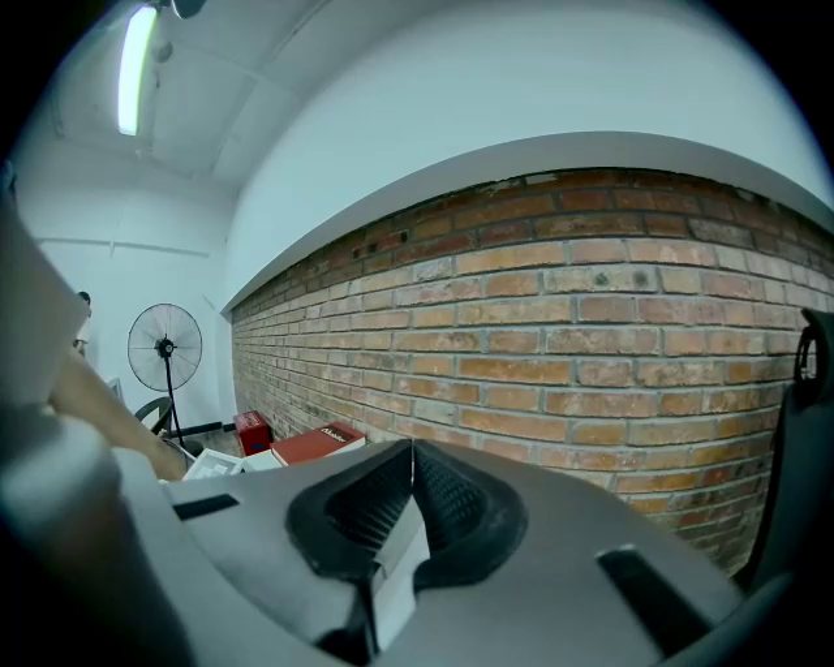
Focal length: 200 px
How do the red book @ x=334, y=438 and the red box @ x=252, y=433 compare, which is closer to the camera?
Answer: The red book.
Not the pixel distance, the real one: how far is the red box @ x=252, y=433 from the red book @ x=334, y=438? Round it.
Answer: 93 centimetres.
